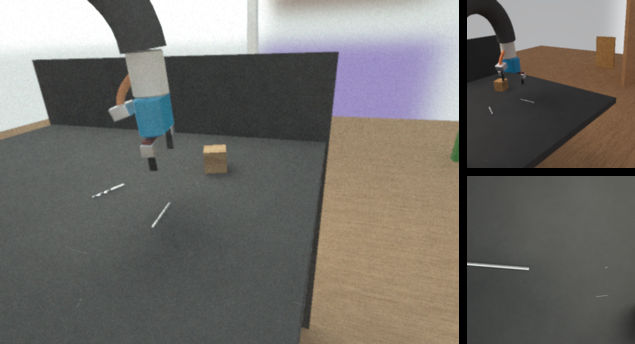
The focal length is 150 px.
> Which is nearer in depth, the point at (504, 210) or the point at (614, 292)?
the point at (504, 210)
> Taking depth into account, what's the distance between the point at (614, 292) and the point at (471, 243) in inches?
7.2 in
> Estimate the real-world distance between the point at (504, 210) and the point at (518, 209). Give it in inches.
0.6 in
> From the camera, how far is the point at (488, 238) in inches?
6.6 in
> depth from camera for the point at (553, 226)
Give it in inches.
6.5 in
